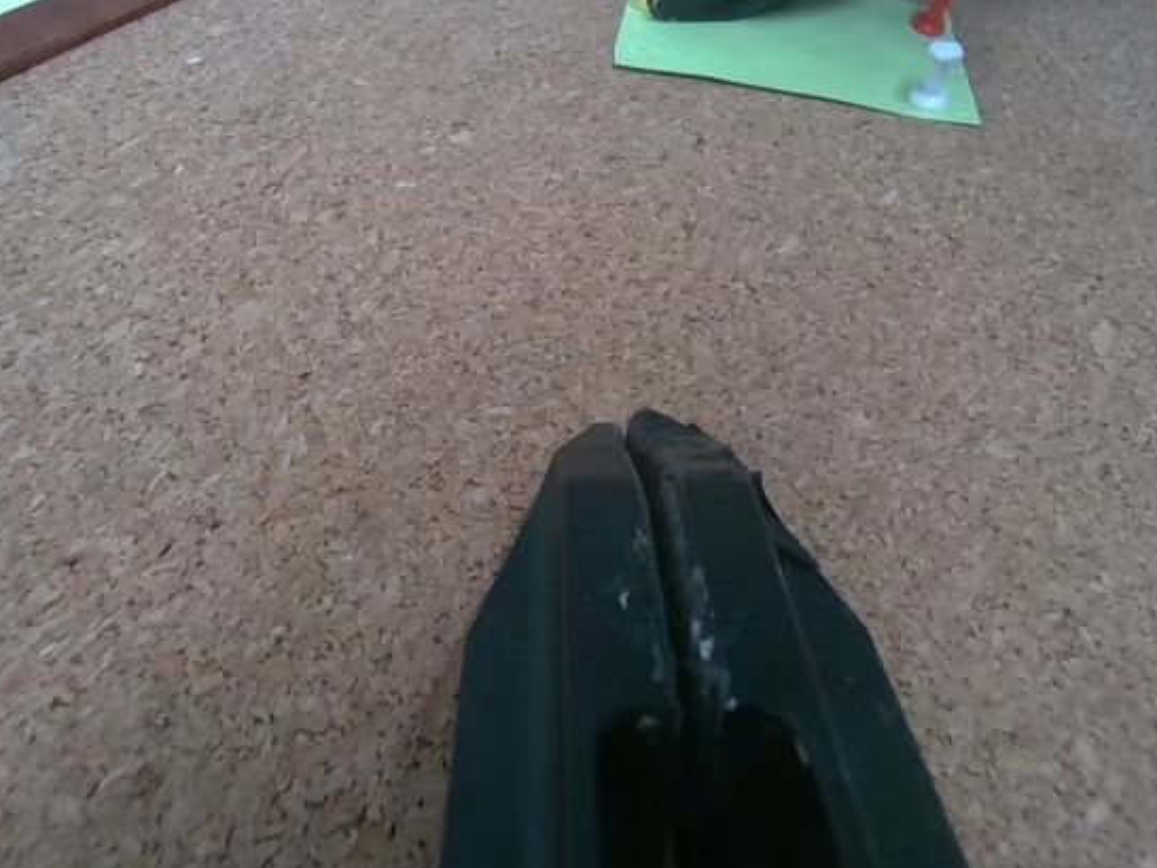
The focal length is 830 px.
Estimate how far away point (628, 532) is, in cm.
7.3
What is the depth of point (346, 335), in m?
0.117
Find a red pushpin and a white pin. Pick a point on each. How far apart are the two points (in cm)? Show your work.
Red pushpin: at (931, 22), depth ≈ 18.0 cm
White pin: at (931, 96), depth ≈ 16.1 cm
Offset in the image plane ≈ 2.5 cm
Depth offset = 18.0 - 16.1 = 1.9 cm
Distance = √(offset in the image plane² + depth offset²) = √(2.5² + 1.9²) = 3.1 cm
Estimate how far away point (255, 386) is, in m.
0.110
